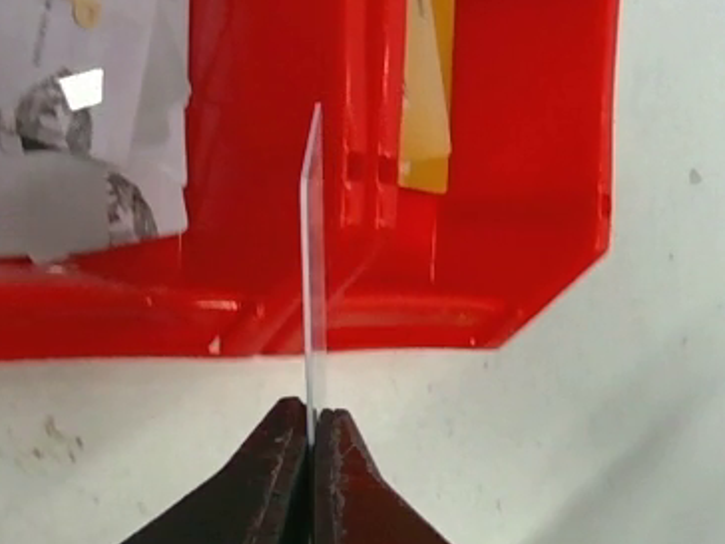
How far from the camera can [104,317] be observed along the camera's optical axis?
0.738 feet

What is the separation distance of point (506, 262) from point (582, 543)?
19.6 centimetres

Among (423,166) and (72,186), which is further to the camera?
(423,166)

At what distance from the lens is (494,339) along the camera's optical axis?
1.103 ft

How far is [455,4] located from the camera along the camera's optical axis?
36.0 cm

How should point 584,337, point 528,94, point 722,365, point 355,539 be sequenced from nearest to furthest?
point 355,539 → point 528,94 → point 584,337 → point 722,365

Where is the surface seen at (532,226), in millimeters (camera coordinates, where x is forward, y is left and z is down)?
(329, -64, -17)

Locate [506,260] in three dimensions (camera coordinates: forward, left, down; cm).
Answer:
(33.4, -5.5, -0.4)

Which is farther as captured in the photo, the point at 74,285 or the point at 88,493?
the point at 88,493

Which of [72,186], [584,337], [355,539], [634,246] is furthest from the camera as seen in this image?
[634,246]

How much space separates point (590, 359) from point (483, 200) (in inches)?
5.71

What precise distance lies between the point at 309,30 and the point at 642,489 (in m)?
0.356

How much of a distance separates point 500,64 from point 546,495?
0.213 meters

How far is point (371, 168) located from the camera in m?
0.235

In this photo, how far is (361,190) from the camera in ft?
0.767

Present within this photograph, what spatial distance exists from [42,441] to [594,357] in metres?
0.293

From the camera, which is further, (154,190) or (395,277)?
(395,277)

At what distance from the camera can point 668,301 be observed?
501 millimetres

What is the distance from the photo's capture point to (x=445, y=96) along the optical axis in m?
0.357

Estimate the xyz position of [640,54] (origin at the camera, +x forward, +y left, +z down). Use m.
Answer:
(0.474, -0.149, -0.116)

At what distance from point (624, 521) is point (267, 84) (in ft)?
1.118

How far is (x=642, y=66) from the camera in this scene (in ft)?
1.557

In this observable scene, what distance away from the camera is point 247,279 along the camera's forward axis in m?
0.255
